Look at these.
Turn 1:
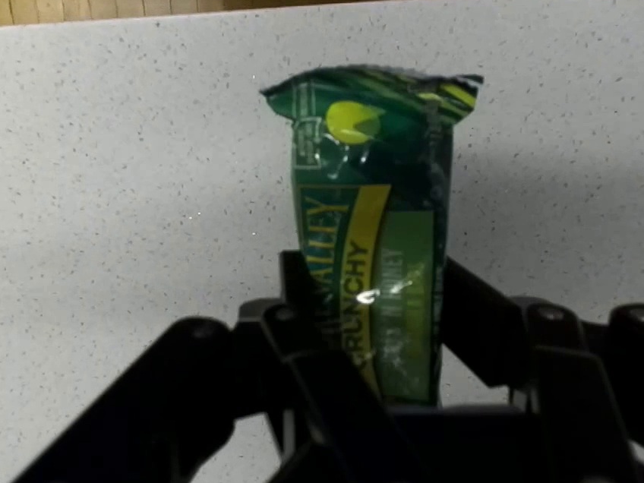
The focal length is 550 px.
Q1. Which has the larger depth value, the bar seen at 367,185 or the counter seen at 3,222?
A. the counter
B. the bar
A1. A. the counter

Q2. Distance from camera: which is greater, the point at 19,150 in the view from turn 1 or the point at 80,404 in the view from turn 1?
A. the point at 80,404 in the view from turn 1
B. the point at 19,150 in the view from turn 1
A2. A. the point at 80,404 in the view from turn 1

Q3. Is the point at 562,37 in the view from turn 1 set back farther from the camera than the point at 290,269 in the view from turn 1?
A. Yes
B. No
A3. A. Yes

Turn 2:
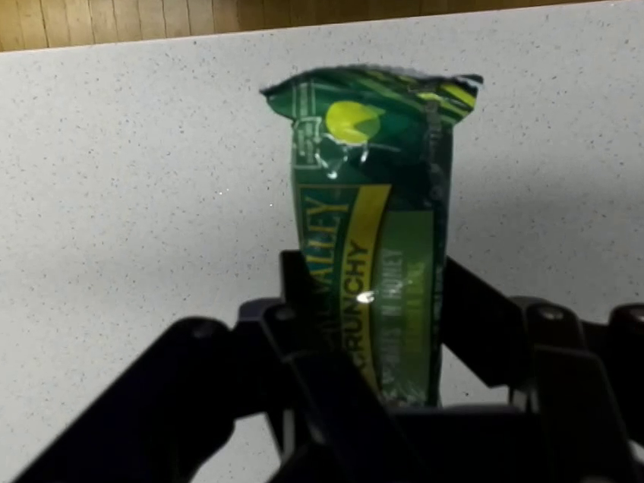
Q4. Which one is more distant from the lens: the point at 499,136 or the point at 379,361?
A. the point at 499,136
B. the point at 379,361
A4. A. the point at 499,136

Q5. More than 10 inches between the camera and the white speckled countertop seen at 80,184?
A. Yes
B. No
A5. A. Yes

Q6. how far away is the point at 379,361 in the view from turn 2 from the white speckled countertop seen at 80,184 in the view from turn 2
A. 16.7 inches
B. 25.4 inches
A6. A. 16.7 inches

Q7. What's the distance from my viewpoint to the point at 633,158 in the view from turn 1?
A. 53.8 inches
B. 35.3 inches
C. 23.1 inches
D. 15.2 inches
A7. D. 15.2 inches

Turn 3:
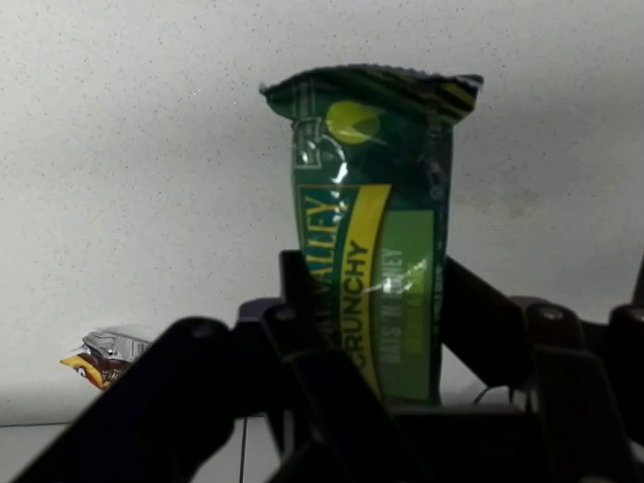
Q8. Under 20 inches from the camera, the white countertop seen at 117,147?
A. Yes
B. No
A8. B. No

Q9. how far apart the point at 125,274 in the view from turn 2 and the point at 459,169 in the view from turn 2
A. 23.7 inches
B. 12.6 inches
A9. B. 12.6 inches

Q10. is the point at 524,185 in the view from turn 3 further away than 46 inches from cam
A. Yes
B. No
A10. B. No

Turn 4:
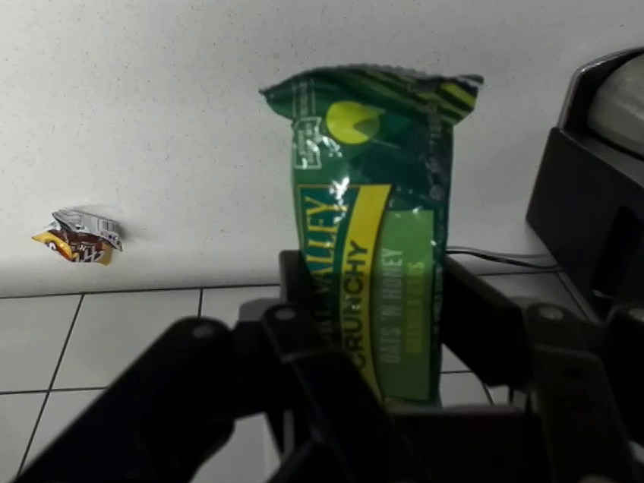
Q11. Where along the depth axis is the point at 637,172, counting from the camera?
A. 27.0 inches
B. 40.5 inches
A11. A. 27.0 inches

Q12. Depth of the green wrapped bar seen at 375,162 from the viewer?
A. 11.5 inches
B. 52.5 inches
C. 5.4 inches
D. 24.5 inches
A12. C. 5.4 inches

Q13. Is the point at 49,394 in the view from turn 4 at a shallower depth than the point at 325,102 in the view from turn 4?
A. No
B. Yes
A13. A. No

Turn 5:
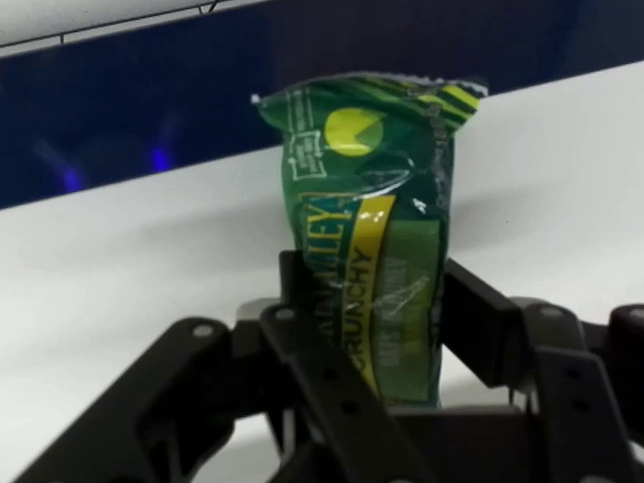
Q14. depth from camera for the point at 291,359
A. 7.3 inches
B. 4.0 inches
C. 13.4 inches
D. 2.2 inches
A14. B. 4.0 inches

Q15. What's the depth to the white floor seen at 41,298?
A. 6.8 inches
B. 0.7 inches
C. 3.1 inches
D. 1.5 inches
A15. A. 6.8 inches

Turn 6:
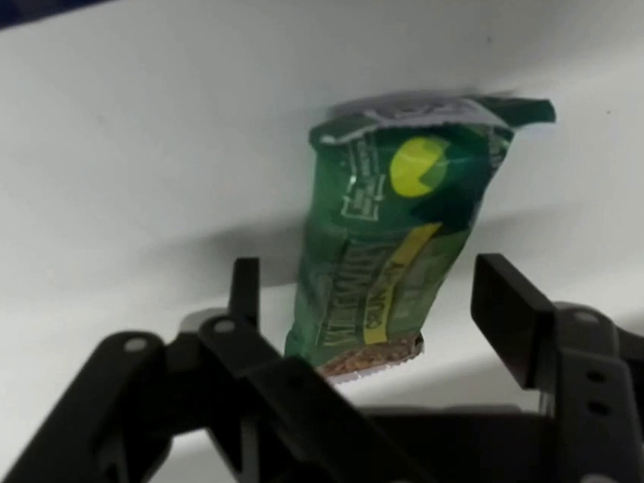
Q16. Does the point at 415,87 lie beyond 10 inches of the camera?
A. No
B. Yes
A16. A. No

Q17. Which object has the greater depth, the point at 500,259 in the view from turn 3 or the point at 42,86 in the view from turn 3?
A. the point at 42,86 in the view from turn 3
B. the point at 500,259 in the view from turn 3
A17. B. the point at 500,259 in the view from turn 3

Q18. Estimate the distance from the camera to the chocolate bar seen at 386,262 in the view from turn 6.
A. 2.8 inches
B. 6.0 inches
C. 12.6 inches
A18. B. 6.0 inches

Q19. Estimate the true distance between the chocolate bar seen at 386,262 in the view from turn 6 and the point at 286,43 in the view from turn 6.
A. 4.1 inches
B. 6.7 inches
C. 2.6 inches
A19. C. 2.6 inches

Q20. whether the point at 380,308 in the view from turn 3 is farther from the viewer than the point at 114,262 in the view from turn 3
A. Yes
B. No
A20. B. No

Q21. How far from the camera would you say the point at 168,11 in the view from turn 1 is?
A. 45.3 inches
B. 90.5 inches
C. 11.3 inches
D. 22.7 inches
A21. A. 45.3 inches

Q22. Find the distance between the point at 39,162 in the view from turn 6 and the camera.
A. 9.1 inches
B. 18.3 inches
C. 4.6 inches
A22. C. 4.6 inches

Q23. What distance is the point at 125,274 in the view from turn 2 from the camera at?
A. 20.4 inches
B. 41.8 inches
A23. A. 20.4 inches

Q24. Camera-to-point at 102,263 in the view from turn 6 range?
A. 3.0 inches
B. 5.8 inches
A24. B. 5.8 inches

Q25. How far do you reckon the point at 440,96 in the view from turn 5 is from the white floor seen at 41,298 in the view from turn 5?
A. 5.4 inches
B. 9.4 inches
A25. A. 5.4 inches

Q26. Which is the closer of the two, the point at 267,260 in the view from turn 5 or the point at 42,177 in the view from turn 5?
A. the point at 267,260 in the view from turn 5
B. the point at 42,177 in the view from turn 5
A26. B. the point at 42,177 in the view from turn 5

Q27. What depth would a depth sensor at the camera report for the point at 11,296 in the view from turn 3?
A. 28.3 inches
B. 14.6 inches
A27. A. 28.3 inches

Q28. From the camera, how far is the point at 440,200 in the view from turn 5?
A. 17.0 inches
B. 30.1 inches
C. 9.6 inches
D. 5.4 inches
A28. D. 5.4 inches

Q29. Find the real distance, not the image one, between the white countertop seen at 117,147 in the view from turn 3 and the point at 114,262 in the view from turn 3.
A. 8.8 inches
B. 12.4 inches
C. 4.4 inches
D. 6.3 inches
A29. D. 6.3 inches

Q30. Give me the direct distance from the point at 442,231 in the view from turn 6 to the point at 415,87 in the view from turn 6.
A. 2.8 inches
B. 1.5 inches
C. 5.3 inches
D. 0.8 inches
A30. B. 1.5 inches

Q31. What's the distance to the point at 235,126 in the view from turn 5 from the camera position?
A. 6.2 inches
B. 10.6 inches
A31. A. 6.2 inches

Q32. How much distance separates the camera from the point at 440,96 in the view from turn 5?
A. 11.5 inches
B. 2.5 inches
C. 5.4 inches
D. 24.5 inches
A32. C. 5.4 inches

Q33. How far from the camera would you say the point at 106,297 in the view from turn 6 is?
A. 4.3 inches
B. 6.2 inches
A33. B. 6.2 inches

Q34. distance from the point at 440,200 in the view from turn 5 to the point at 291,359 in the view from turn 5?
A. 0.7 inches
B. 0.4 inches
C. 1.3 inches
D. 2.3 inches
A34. D. 2.3 inches

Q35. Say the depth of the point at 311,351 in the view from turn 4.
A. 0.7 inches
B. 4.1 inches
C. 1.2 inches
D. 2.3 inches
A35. B. 4.1 inches

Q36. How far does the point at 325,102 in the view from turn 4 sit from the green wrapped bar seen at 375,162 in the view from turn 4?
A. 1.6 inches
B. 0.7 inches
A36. B. 0.7 inches

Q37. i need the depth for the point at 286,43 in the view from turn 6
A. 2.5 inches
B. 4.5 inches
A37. B. 4.5 inches

